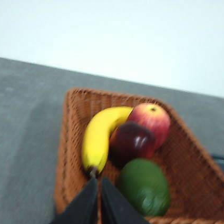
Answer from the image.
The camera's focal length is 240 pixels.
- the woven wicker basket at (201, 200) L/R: right
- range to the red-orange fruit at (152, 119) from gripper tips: 246 mm
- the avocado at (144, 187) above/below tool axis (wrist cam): 71 mm down
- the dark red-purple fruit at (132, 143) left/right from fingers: 42 mm to the right
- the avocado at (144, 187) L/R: right
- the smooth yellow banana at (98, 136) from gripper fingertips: 203 mm
